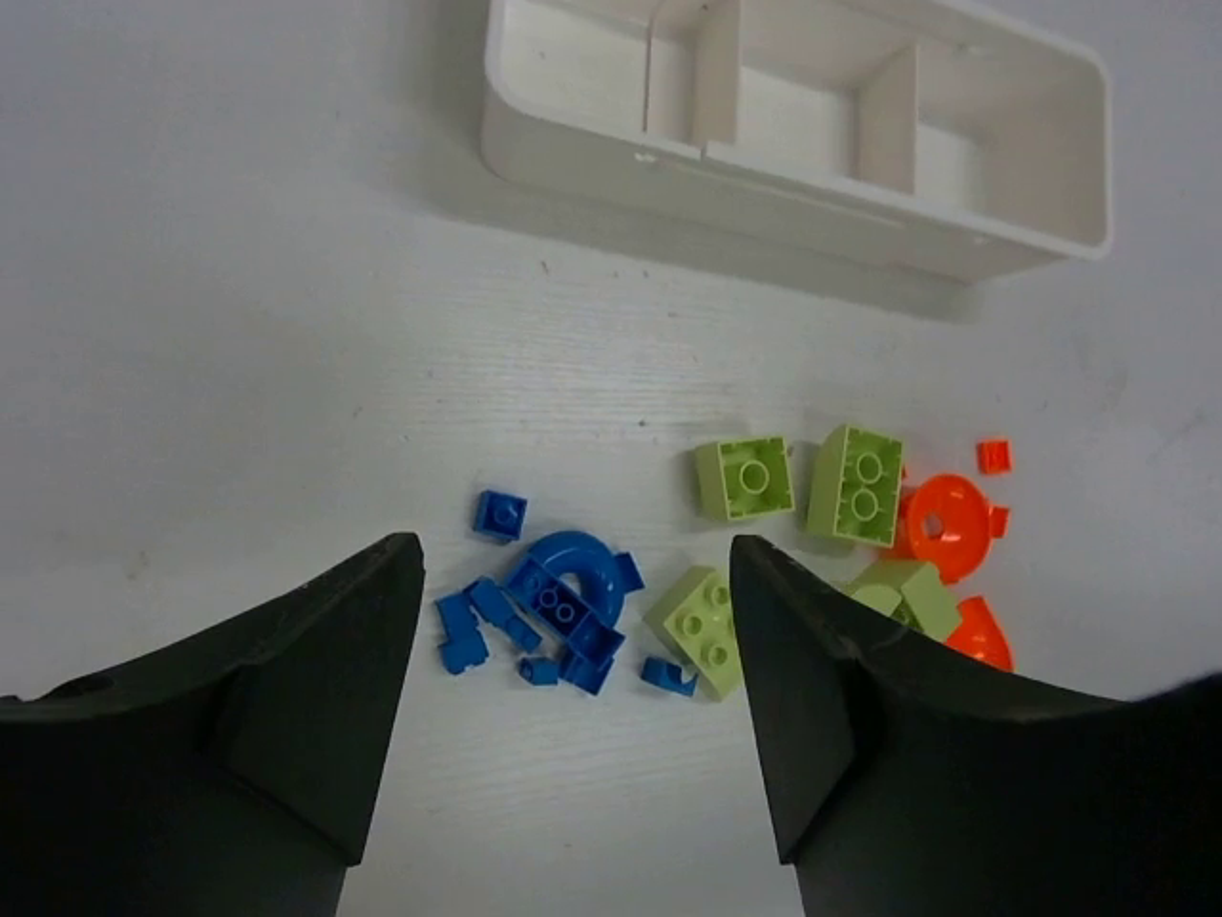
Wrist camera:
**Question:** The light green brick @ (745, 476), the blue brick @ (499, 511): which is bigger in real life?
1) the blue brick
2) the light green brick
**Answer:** 2

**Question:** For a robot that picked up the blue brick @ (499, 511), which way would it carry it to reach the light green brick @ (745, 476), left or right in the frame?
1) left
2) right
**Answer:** 2

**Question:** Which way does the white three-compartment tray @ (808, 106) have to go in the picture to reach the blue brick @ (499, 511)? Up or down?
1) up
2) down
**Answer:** 2

